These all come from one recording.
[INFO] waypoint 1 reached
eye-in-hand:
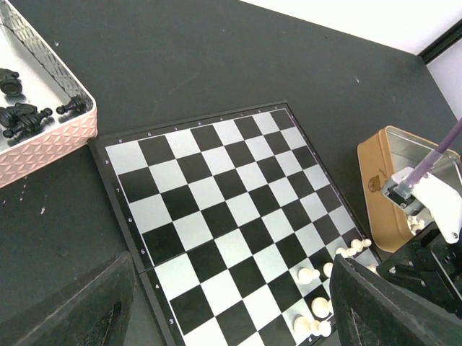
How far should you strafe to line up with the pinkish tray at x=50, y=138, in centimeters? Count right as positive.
-16
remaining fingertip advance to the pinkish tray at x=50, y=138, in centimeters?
16
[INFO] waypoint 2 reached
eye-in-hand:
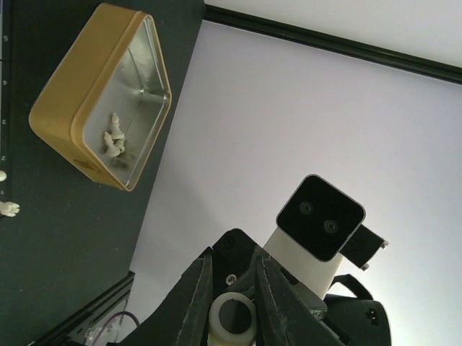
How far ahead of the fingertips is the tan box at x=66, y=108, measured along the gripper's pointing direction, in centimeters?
20
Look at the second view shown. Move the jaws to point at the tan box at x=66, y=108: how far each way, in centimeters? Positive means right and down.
-16, -1
